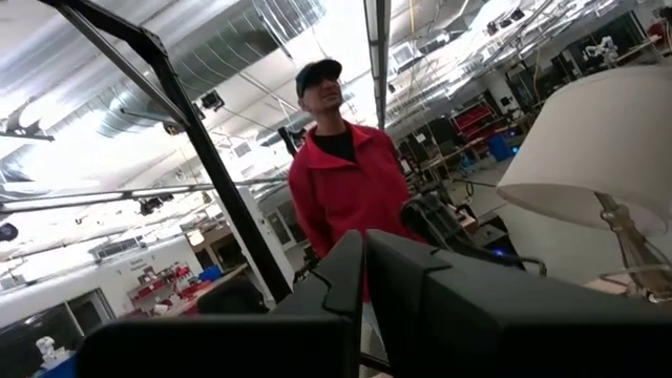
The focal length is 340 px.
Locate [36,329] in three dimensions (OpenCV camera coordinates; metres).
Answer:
(-3.779, 1.795, 4.293)

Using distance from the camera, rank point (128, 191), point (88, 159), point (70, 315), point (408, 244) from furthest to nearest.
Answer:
1. point (70, 315)
2. point (128, 191)
3. point (88, 159)
4. point (408, 244)

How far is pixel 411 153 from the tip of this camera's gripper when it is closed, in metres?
5.403

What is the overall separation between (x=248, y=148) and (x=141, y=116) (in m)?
2.480

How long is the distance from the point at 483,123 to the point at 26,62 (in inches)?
208.50

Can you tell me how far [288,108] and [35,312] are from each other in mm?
4227

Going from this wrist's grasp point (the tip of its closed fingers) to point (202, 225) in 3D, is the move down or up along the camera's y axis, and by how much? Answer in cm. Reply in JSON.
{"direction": "down", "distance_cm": 58.0}

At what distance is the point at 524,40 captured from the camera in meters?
5.133

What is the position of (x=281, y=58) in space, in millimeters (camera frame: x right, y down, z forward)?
(-587, -1444, 3806)

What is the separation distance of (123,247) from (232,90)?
3.064m

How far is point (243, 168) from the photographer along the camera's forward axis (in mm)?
5256

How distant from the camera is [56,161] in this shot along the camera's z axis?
9.630 ft

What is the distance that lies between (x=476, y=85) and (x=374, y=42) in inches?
116.83

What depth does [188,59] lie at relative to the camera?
101.45 inches

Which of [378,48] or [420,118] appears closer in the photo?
[378,48]

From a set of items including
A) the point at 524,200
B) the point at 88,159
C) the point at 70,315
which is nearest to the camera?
the point at 524,200

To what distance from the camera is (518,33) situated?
5128mm

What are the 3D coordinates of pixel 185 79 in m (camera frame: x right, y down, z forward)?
(-1.202, -0.873, 2.740)

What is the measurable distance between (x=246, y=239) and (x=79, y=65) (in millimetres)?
2009

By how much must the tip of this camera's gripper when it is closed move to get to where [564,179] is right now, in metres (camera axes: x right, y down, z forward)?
(0.310, -0.031, 0.364)

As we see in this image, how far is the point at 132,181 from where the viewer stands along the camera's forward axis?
439.8cm

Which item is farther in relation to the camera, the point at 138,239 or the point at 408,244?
the point at 138,239

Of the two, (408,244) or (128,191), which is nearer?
(408,244)

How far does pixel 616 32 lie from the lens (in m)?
4.821

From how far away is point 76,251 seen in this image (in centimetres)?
475.0

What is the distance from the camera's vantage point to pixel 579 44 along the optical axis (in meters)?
4.989

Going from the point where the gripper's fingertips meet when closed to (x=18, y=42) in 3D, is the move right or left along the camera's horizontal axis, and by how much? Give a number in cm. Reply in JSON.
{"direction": "left", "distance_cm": 170.9}
